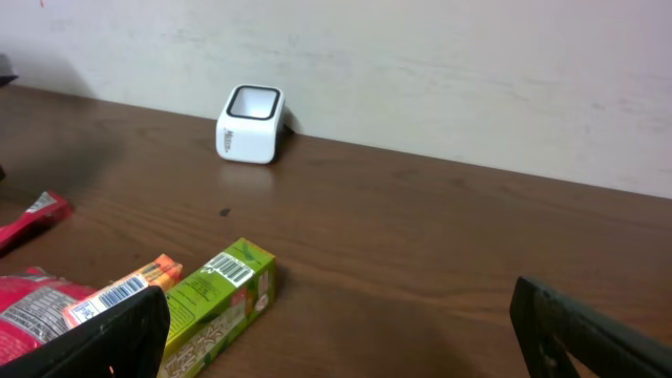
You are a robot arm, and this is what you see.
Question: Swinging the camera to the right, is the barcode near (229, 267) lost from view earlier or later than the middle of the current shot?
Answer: Earlier.

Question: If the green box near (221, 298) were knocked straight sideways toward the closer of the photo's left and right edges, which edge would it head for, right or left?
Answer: Left.

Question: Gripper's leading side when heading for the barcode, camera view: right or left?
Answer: Left.

